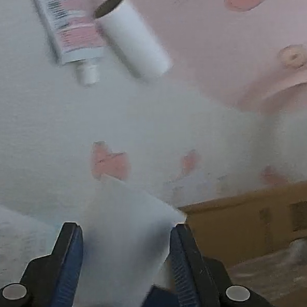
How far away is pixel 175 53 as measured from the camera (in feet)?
1.567

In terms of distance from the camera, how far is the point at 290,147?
0.597 metres

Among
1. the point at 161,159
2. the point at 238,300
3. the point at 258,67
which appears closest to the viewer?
the point at 238,300

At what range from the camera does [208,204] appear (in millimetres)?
358

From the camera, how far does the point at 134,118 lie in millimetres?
362

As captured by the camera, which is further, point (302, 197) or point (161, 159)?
point (161, 159)

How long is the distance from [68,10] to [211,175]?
0.372 meters

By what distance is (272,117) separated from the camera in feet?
2.044

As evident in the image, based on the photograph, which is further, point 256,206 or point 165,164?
point 165,164

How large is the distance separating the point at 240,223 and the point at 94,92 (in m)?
0.203

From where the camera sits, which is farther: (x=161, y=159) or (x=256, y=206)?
(x=161, y=159)

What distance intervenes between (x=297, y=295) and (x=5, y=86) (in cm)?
32.8

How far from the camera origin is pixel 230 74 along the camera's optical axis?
0.584 m

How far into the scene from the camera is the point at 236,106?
656 millimetres

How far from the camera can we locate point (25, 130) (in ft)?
0.736

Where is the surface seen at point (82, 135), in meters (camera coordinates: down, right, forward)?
(-0.017, -0.064, 0.280)

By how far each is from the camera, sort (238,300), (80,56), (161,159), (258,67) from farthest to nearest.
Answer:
(258,67) > (161,159) > (80,56) > (238,300)

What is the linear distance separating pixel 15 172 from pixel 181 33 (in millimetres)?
342

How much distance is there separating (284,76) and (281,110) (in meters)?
0.071

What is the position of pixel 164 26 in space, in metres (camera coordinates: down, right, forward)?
(-0.180, 0.017, 0.430)

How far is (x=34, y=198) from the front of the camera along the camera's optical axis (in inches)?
8.70

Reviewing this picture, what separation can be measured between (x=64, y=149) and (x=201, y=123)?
32.6 cm

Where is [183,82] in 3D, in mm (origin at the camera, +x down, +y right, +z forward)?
(-115, 48, 506)
